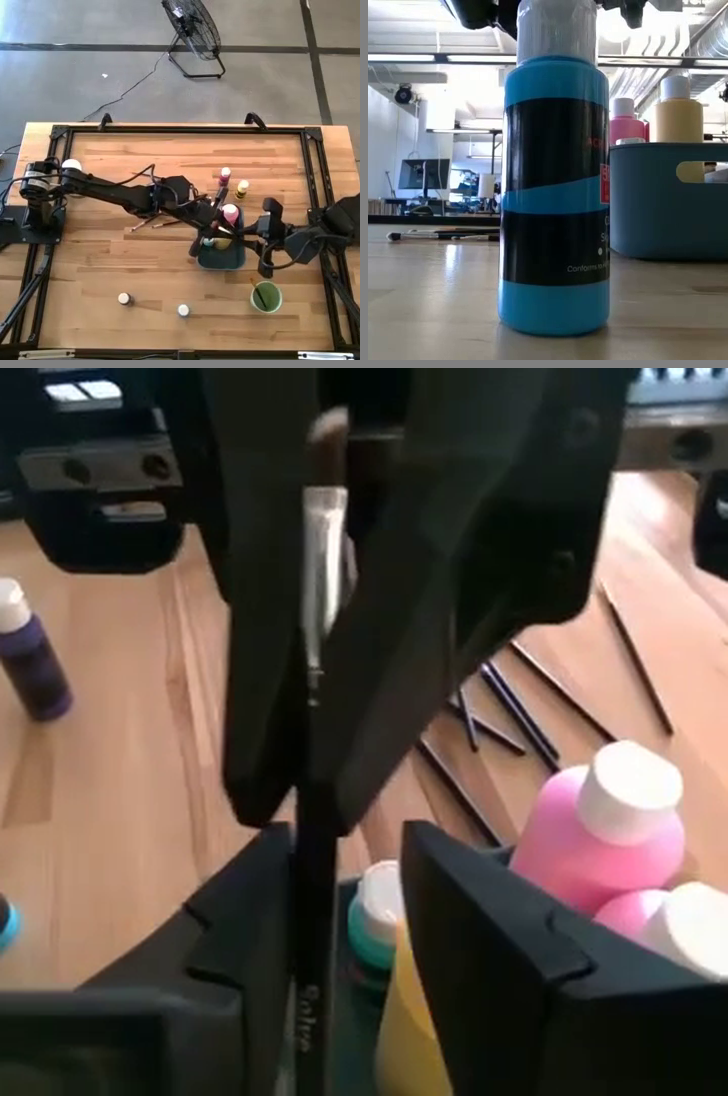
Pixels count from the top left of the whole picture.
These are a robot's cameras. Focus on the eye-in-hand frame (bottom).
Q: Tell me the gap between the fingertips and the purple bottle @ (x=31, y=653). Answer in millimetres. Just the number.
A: 356
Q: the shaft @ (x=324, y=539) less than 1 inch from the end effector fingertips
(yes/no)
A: no
